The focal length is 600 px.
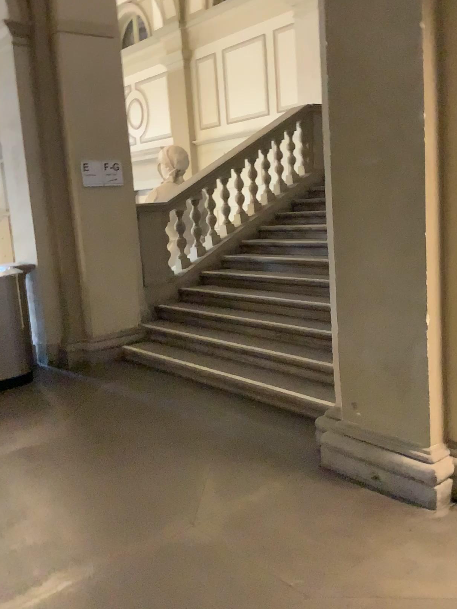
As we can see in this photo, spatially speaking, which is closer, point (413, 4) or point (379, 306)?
point (413, 4)

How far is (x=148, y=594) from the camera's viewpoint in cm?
232

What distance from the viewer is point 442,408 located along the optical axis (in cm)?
282

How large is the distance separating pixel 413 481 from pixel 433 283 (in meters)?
0.94

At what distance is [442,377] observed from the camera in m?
2.81

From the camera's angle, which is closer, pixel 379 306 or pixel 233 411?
pixel 379 306

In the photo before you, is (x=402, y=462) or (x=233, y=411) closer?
(x=402, y=462)

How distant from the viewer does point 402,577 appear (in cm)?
230

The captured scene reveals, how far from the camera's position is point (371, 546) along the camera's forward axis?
2.51 m

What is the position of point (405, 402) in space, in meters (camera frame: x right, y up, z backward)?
(0.87, -0.48, -2.94)

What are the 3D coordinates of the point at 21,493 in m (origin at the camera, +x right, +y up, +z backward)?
(-1.11, -1.01, -3.28)

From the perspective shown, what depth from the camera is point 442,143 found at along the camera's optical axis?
2662mm

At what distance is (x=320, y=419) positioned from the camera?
3.38 m

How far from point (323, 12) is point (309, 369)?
251cm

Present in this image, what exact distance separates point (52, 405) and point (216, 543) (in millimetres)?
2472

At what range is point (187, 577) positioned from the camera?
240cm

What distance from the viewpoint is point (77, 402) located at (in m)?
4.74

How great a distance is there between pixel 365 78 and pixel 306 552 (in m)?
2.13

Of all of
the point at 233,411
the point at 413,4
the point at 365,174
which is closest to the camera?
the point at 413,4

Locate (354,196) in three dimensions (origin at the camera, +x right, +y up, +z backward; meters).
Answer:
(0.62, 0.53, -2.95)

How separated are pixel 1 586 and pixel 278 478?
1399 millimetres

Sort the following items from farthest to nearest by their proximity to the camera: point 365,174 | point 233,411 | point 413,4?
point 233,411 > point 365,174 > point 413,4

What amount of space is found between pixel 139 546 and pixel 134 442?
1250 millimetres
